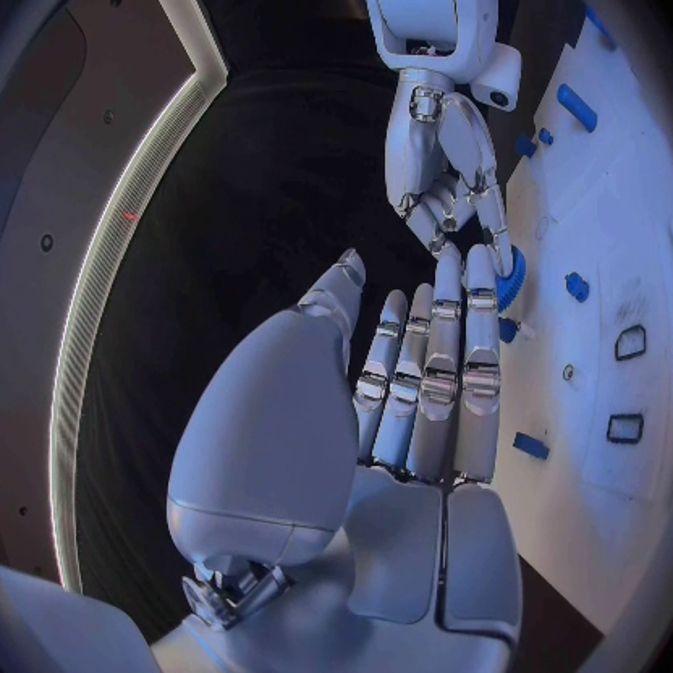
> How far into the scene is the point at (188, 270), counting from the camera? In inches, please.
About 29.3 in.
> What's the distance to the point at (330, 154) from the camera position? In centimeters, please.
Its depth is about 72.5 cm.
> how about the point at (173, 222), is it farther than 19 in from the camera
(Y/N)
Y
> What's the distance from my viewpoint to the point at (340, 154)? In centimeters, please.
Somewhere near 71.8 cm.
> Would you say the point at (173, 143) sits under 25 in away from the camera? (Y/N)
N
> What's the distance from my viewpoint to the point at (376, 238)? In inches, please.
Its depth is about 25.5 in.
